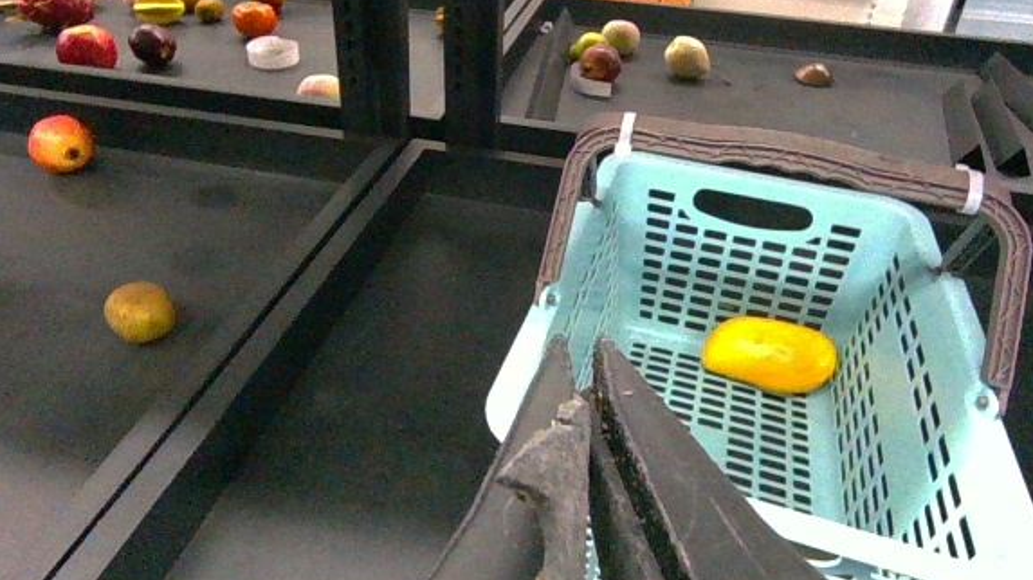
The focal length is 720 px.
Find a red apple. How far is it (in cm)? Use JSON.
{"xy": [60, 141], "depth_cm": 96.1}
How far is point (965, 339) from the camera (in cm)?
44.3
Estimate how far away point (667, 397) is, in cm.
65.0
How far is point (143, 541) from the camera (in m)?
0.473
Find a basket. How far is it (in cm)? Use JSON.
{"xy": [987, 537], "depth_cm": 36.6}
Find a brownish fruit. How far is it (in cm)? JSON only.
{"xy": [139, 310], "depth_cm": 68.4}
